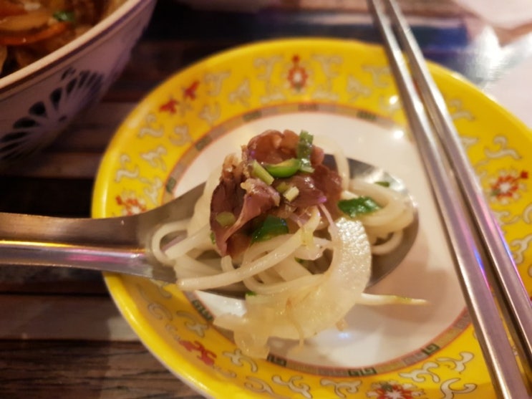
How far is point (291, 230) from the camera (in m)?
0.163
